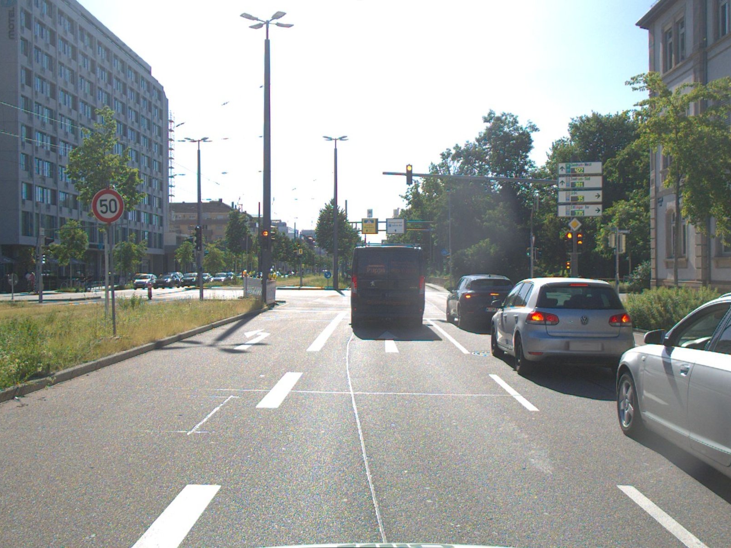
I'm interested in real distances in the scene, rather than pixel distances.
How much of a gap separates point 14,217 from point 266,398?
2891 inches

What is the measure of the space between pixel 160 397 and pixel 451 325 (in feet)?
43.9

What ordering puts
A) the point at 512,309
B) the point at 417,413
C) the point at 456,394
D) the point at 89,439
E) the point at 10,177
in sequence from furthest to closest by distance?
the point at 10,177, the point at 512,309, the point at 456,394, the point at 417,413, the point at 89,439

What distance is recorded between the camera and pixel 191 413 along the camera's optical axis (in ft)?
25.8

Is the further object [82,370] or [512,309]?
[512,309]

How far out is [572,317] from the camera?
36.1ft

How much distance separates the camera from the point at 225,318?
846 inches

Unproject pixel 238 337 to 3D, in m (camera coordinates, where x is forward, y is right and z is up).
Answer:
(16.88, -2.91, -1.39)

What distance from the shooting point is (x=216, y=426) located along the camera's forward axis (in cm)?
725

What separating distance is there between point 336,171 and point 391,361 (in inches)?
2035

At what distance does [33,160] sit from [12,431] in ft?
254

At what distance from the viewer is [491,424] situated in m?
7.62

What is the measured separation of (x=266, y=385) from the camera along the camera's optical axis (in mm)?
9905

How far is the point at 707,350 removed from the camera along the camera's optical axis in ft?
19.6

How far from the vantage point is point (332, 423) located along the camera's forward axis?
748 cm

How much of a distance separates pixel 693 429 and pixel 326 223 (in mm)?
63477

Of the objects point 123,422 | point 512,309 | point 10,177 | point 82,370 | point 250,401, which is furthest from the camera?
point 10,177

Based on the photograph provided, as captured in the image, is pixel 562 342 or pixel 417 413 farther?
pixel 562 342

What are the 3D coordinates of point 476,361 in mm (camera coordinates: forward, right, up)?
(12918, 1938, -1466)

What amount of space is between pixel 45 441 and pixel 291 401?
9.87 feet

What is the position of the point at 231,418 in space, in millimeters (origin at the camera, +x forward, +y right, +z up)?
(7660, -1394, -1428)

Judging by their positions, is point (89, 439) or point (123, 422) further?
point (123, 422)

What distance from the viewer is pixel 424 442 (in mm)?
6799
